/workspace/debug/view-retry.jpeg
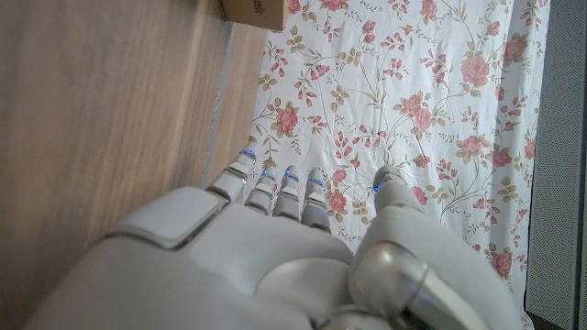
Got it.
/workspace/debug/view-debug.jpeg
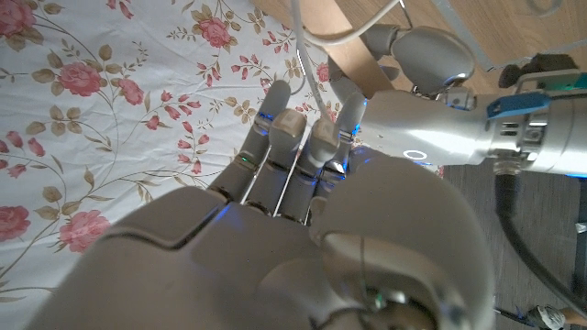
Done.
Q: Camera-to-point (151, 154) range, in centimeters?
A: Close to 38.5 cm.
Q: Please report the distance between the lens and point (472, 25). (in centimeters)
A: Roughly 41.6 cm from the viewpoint.
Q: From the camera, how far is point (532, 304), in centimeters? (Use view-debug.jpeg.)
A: Maybe 128.9 cm.
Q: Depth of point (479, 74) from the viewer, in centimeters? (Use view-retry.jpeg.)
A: Somewhere near 59.1 cm.
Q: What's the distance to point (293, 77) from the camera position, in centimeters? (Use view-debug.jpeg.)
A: I'd say 53.3 cm.
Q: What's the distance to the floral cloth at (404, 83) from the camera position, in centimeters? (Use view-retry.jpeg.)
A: Close to 58.0 cm.
